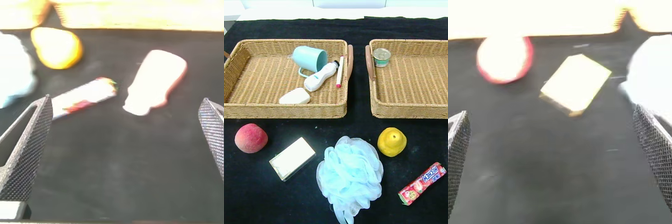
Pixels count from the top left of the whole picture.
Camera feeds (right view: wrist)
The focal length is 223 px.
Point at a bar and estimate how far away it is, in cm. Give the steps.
Pixel: (576, 83)
Edges: (558, 68), (594, 96)
Span in pixels = sqrt((594 - 558)**2 + (96 - 68)**2) = 46 px
Physical span ~ 8.0 cm
Distance = focal length * physical span / span in pixels = 223 * 8.0 / 46 = 38.8 cm
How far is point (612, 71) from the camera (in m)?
0.407
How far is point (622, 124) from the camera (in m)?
0.355
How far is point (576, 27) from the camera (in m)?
0.423
